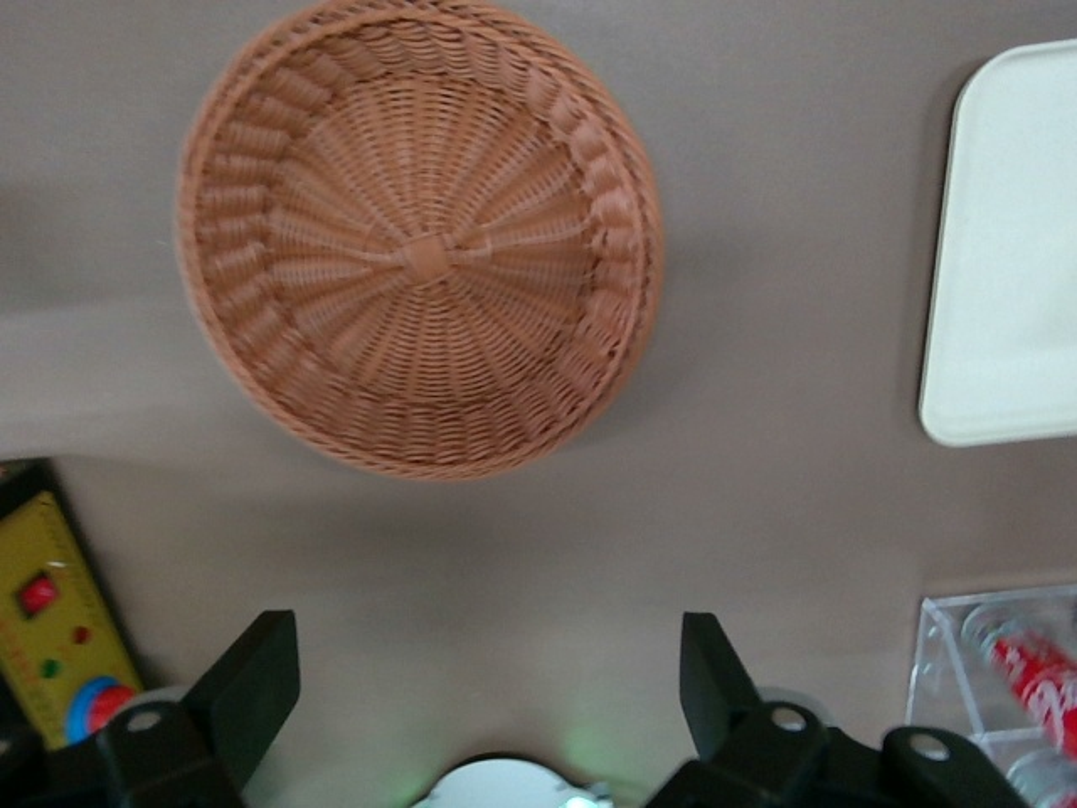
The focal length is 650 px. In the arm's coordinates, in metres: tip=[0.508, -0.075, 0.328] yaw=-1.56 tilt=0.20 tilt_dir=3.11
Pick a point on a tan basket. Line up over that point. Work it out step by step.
Tan basket: pixel (421, 228)
Going straight down, the gripper lands at: (526, 326)
Gap right in the picture ~ -0.067 m
Gap up in the picture ~ 0.068 m
Picture right, in the arm's axes = (cos(yaw), sin(yaw)) = (cos(-1.56), sin(-1.56)) = (0.011, -1.000)
Picture up, in the arm's axes = (-sin(yaw), cos(yaw)) = (1.000, 0.011)
Move = gap right * picture right + gap up * picture up = -0.067 * (0.011, -1.000) + 0.068 * (1.000, 0.011) = (0.067, 0.068) m
New position = tip + move = (0.508, -0.075) + (0.067, 0.068) = (0.575, -0.007) m
Length of the move = sqrt(0.067**2 + 0.068**2) = 0.095 m
Lined up before the move (within 0.02 m)? 0.095 >= 0.02, so no
